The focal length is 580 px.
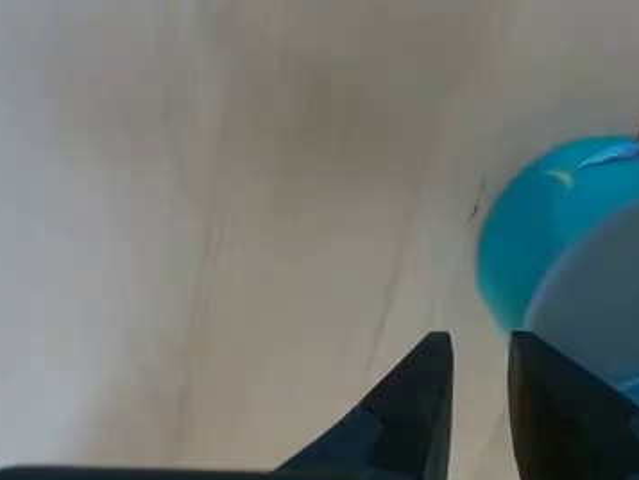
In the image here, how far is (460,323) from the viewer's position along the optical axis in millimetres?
156

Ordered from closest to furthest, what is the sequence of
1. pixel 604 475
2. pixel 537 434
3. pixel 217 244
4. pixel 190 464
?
1. pixel 604 475
2. pixel 537 434
3. pixel 217 244
4. pixel 190 464

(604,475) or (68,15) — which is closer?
(604,475)

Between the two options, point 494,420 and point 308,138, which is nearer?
point 308,138

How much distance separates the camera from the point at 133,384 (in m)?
0.16

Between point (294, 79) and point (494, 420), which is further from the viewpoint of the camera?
point (494, 420)

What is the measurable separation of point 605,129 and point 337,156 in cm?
6.5

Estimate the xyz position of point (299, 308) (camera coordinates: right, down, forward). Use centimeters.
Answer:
(-0.4, 1.7, 14.9)

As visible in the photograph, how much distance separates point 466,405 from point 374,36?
0.366 feet

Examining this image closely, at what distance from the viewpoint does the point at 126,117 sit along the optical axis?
12.3 cm

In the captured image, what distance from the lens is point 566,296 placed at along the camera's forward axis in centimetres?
12.3

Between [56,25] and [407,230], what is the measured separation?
8.1cm

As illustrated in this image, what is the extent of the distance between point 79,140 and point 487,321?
0.353 feet

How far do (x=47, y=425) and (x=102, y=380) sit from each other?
2.0 centimetres

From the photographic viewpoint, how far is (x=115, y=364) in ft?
0.50

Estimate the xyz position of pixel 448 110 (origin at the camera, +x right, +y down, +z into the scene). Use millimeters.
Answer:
(29, -29, 127)

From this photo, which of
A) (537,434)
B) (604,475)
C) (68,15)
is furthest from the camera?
(68,15)

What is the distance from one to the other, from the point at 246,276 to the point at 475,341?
6.6cm

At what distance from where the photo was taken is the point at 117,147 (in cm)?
12.6

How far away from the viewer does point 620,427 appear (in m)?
0.06

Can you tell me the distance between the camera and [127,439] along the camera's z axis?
0.539 ft

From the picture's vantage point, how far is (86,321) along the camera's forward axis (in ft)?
0.48

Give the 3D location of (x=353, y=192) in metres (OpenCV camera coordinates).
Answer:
(0.008, -0.011, 0.135)
